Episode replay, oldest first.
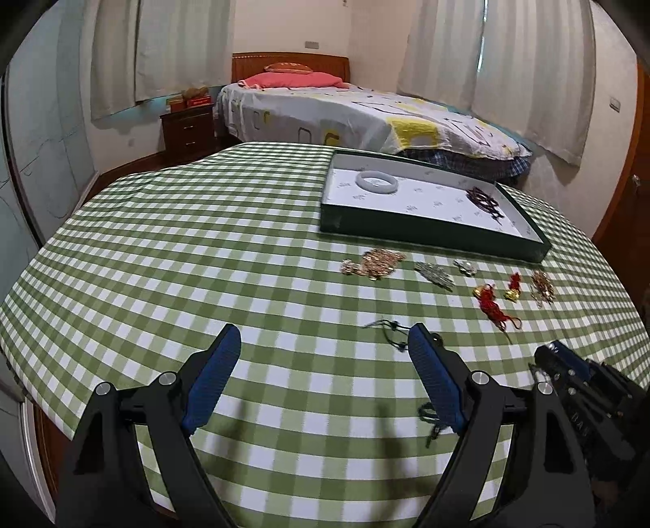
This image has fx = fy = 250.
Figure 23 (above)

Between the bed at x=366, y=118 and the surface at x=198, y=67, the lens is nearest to the bed at x=366, y=118.
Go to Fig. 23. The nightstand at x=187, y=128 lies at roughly one hundred sixty-three centimetres from the camera.
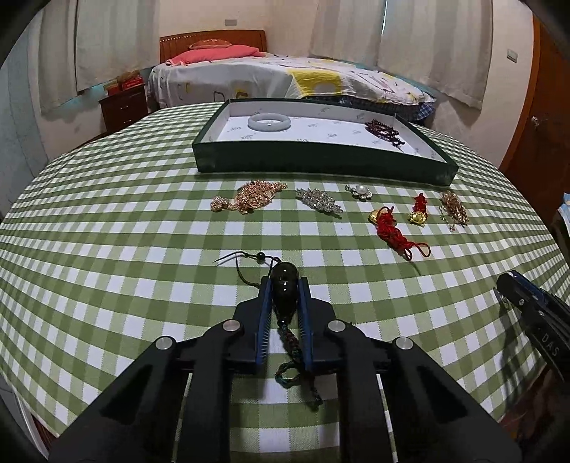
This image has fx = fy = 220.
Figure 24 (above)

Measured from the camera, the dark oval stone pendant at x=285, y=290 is eleven centimetres away.
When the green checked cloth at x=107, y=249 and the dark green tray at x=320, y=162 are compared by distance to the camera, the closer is the green checked cloth.
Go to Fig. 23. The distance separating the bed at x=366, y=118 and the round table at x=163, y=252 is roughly sixty-two centimetres.
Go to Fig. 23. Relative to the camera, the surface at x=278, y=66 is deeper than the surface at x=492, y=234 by one hundred forty-nine centimetres.
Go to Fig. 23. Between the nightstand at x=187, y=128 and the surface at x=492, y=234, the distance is two hundred twenty-one centimetres.
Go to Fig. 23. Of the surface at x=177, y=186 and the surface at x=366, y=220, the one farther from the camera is the surface at x=177, y=186.
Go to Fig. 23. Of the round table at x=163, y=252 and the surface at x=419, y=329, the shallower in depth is the surface at x=419, y=329.
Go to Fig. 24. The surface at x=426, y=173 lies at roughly twenty-three centimetres from the camera.
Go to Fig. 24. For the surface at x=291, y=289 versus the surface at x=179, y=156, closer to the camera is the surface at x=291, y=289.
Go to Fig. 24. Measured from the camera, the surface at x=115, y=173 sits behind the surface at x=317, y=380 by thirteen centimetres.
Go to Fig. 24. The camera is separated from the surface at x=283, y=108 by thirty-six centimetres.
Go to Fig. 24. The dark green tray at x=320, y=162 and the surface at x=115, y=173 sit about twenty-seven centimetres from each other.
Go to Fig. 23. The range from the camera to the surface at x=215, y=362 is eight centimetres.
